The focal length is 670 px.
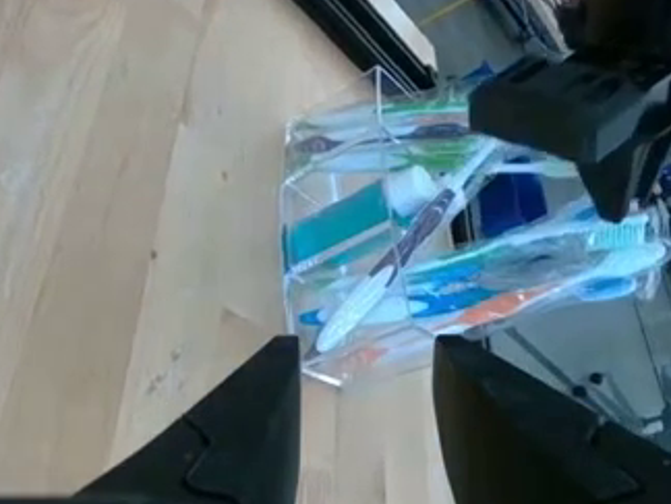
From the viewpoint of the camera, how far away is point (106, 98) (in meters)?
0.329

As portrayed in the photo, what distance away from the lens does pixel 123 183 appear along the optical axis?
317 millimetres

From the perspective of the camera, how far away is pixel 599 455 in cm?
6.7

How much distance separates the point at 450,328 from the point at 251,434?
310 mm

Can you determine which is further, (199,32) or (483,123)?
(199,32)

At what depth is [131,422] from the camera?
271 mm

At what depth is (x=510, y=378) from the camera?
0.288 ft

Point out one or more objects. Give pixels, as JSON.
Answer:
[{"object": "cup", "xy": [442, 243]}]

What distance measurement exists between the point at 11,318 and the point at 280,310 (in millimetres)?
162

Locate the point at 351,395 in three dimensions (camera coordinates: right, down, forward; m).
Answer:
(0.009, 0.086, 0.403)

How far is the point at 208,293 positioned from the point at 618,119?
0.663 ft

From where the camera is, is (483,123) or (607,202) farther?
(607,202)

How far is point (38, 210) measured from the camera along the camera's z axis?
0.892 ft

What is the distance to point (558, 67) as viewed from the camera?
0.265 meters

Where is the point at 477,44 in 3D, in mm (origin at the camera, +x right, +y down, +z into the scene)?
(851, -1250, 4063)

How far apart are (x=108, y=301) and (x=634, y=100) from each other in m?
0.224

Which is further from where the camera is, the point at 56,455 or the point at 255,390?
the point at 56,455

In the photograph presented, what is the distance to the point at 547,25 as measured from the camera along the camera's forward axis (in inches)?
86.24
